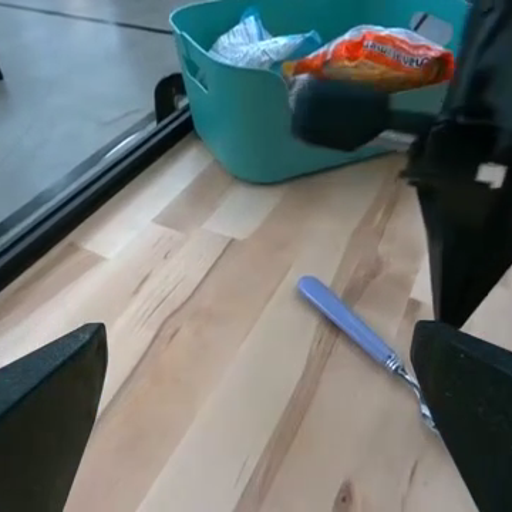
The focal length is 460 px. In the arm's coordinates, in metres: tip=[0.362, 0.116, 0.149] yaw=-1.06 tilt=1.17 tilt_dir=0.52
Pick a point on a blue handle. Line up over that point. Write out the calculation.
Blue handle: at (360, 330)
Where the gripper would land: below the picture
Error right in the picture ≈ 0.077 m
Error up in the picture ≈ 0.123 m
Picture right, in the arm's axes = (cos(yaw), sin(yaw)) = (cos(-1.06), sin(-1.06)) = (0.489, -0.872)
Picture up, in the arm's axes = (-sin(yaw), cos(yaw)) = (0.872, 0.489)
Move = error right × picture right + error up × picture up = 0.077 × (0.489, -0.872) + 0.123 × (0.872, 0.489) = (0.145, -0.007) m
New position = tip + move = (0.362, 0.116) + (0.145, -0.007) = (0.507, 0.109) m
Length of the move = √(0.145² + (-0.007)²) = 0.145 m
Already lined up (within 0.02 m)? 0.145 ≥ 0.02, so no
